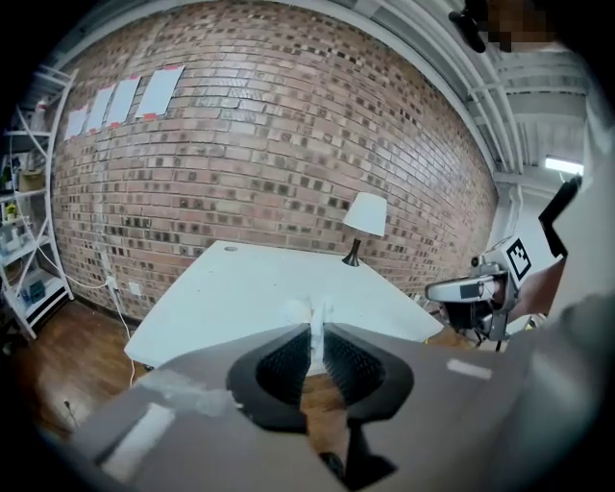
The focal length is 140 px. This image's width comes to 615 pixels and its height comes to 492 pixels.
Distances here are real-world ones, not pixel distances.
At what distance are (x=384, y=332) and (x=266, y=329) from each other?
0.283 meters

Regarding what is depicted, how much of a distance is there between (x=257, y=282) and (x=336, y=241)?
538mm

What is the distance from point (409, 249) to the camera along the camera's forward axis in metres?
1.029

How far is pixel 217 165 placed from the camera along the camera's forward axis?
53.0 cm

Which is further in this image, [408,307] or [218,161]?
[218,161]

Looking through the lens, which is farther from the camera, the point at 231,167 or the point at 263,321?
the point at 231,167

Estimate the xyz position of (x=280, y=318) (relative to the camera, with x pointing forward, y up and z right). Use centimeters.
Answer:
(30.5, -15.0, -7.2)

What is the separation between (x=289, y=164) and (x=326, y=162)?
183mm

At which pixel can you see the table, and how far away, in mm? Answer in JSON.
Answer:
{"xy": [241, 289], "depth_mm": 364}

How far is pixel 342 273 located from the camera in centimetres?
62.1

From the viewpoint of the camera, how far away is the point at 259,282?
16.40 inches

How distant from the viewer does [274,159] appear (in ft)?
1.932

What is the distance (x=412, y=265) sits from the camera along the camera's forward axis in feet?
3.647

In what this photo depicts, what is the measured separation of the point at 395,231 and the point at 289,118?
3.018 feet

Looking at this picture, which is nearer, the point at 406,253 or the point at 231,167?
the point at 231,167

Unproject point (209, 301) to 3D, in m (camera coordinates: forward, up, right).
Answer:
(0.291, -0.116, -0.240)

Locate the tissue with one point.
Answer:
(312, 312)

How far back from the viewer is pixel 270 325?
0.281 m

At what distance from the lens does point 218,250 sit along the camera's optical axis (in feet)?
1.785
